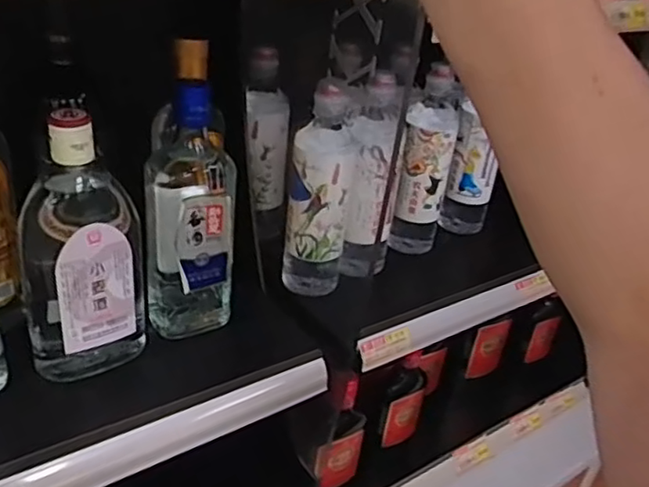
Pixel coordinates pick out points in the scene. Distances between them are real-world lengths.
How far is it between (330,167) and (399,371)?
1.110ft

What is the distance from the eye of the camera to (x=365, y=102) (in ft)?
2.169

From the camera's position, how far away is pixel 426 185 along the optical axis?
744 millimetres

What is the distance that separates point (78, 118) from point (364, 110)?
1.069 feet

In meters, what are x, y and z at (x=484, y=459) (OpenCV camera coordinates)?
(0.241, 0.327, 0.943)

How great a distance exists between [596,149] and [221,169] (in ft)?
1.181

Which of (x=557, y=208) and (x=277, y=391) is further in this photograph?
(x=277, y=391)

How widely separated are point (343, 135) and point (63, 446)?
382 mm

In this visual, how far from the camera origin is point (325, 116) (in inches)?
23.76

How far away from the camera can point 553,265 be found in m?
0.307

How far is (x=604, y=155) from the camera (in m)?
0.265

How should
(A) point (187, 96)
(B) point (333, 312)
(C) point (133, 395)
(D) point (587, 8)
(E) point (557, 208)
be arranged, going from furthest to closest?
1. (B) point (333, 312)
2. (C) point (133, 395)
3. (A) point (187, 96)
4. (E) point (557, 208)
5. (D) point (587, 8)

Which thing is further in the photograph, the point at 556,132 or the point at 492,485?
the point at 492,485

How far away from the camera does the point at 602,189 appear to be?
0.890 ft

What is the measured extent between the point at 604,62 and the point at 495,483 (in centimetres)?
82.9

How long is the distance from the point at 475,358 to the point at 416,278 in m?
0.236

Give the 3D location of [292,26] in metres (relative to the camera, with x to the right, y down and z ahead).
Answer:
(-0.034, -0.230, 0.661)

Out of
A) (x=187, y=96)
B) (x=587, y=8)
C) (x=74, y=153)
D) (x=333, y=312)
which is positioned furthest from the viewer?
(x=333, y=312)

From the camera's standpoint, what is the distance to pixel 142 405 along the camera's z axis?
550mm

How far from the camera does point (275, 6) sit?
0.651m

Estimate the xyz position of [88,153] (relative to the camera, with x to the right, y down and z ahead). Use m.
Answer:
(-0.172, -0.066, 0.455)

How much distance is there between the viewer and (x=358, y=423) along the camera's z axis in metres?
0.783

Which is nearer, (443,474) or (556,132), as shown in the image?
(556,132)
